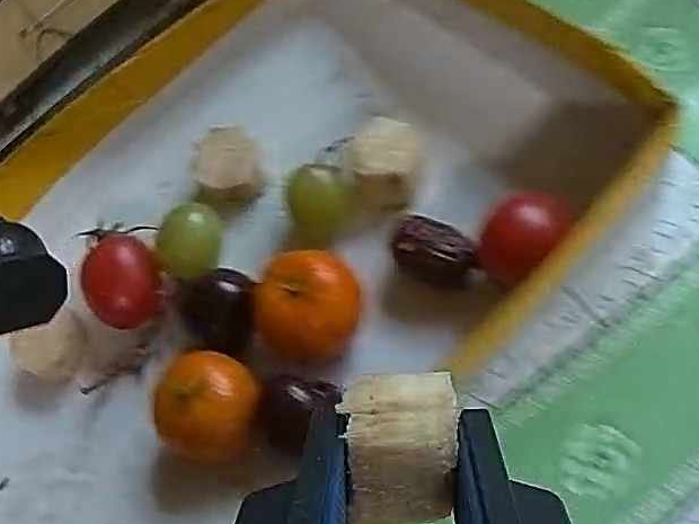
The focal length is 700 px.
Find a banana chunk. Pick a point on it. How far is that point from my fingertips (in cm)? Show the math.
Where the fingertips would meet: pixel (390, 446), depth ≈ 12.9 cm
Banana chunk: pixel (401, 419), depth ≈ 11.2 cm
Forward = object depth - fingertip depth = 11.2 - 12.9 = -1.7 cm
Right of the fingertips ≈ 0.2 cm
Down from the fingertips ≈ -0.9 cm
Total distance = √(forward² + right² + down²) = √((-1.7)² + 0.2² + (-0.9)²) = 1.9 cm
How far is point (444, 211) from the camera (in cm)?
24.6
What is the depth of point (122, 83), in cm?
27.4
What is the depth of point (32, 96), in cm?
159.8
